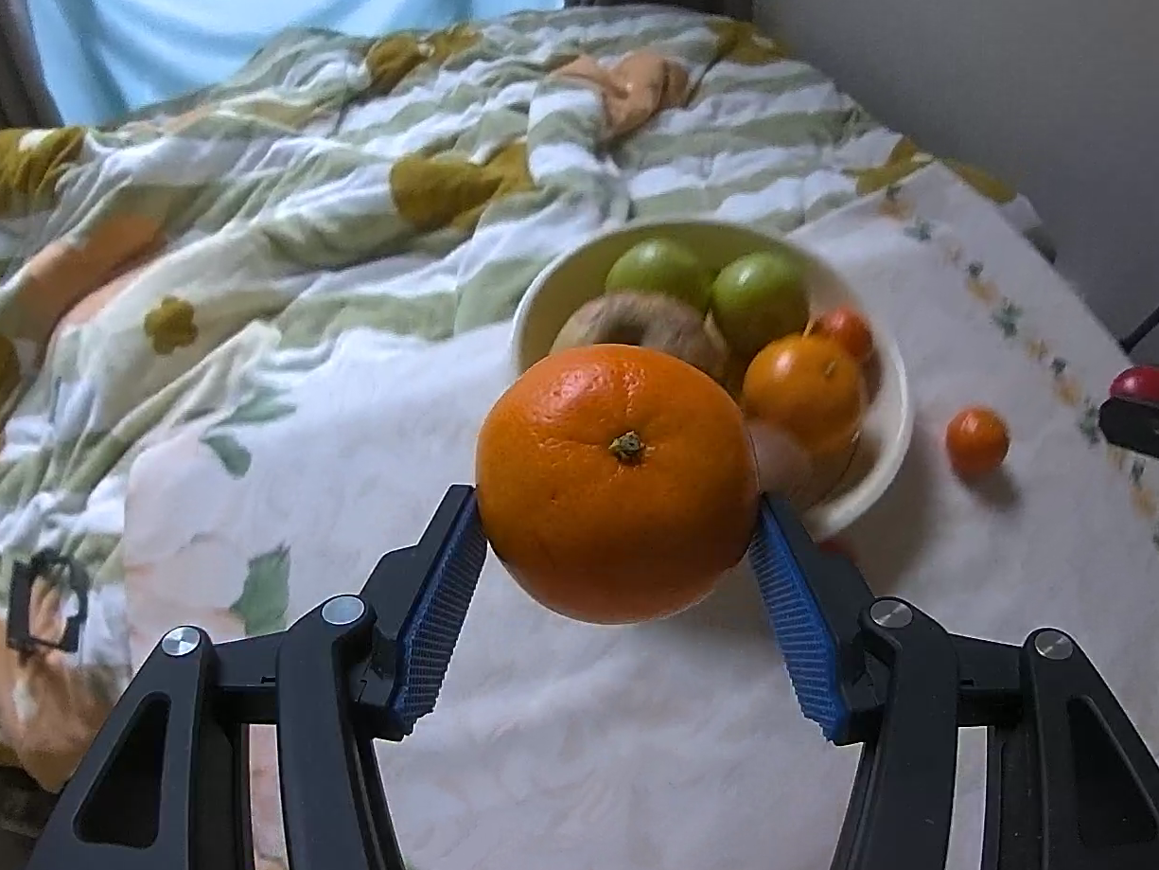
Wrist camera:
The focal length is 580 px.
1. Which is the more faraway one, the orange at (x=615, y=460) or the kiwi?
kiwi
